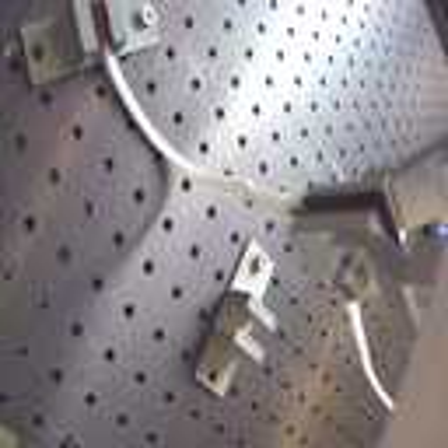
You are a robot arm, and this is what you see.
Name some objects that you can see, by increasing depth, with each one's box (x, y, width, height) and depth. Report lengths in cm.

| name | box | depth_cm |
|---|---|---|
| silver metal bracket | [21, 0, 140, 88] | 19.0 |
| metal screw | [140, 7, 18, 21] | 22.1 |
| silver metal bracket | [192, 242, 84, 154] | 24.1 |
| metal screw | [252, 252, 18, 21] | 27.1 |

